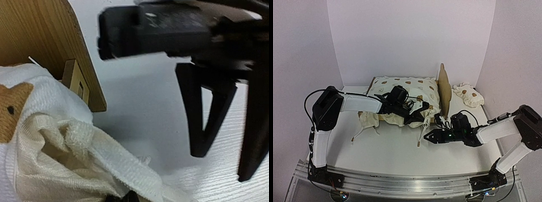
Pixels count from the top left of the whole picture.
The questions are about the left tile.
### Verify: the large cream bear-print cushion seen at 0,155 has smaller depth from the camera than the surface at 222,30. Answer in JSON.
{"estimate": true}

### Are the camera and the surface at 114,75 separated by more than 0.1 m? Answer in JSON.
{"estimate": true}

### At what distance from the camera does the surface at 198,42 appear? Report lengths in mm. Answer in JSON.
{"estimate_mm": 83}

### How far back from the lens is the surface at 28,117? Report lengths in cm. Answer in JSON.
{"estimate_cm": 7.8}

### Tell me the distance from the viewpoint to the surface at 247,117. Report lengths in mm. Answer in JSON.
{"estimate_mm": 100}

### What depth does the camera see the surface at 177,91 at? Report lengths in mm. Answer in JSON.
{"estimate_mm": 262}

